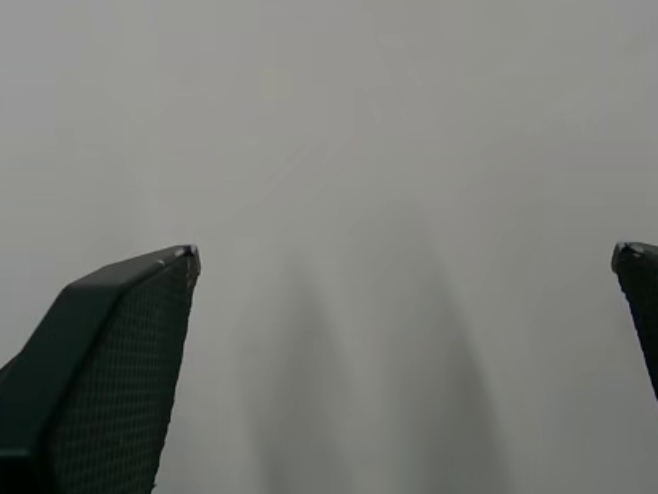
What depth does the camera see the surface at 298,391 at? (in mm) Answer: 146mm from the camera.
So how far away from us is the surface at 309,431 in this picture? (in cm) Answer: Maybe 14cm.
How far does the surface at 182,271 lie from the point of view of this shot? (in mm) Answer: The camera is 97mm from the surface at 182,271.
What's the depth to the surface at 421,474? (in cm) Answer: I'd say 14cm.
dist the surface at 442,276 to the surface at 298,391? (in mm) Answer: Looks like 43mm.
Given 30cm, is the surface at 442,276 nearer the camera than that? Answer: yep
